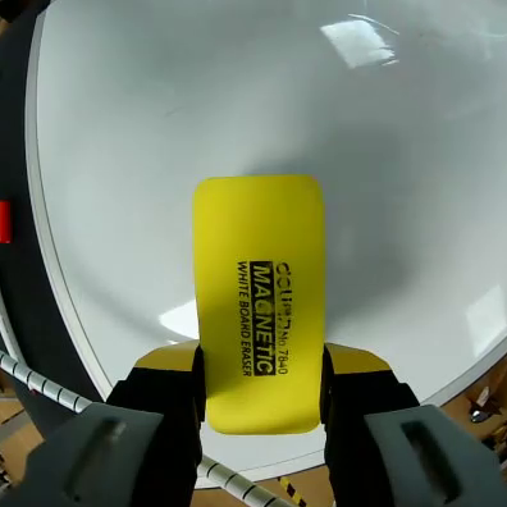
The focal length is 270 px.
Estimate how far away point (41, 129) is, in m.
0.166
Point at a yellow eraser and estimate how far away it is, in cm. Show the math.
Position in the image: (257, 223)
Edges: (197, 304), (324, 304)
Size in the image = 324 - 197 = 127 px
True size: about 4.3 cm
Depth = focal length * true size / size in the image = 270 * 4.3 / 127 = 9.1 cm
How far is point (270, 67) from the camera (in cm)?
15.9
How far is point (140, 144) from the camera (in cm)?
15.9
